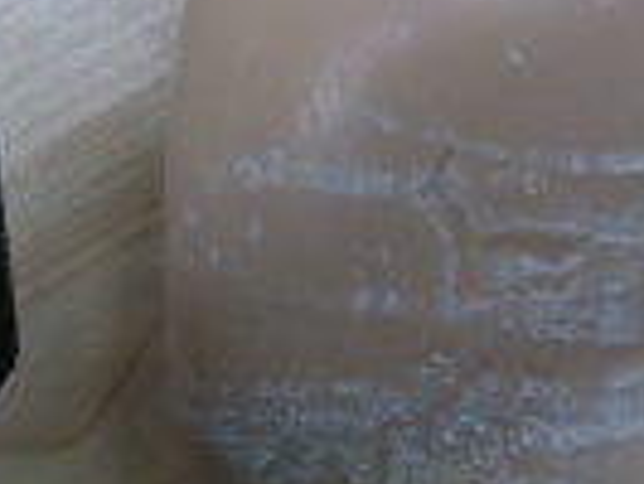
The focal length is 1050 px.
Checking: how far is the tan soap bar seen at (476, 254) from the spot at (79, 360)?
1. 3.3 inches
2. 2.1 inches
2

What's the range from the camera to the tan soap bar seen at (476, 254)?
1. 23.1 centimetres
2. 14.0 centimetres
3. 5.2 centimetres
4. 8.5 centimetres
4

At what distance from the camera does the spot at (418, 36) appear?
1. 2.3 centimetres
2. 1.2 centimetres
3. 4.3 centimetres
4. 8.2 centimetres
4

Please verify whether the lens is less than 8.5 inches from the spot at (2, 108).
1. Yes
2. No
1

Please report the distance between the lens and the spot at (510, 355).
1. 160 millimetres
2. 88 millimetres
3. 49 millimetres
2

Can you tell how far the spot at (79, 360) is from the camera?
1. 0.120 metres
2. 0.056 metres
1

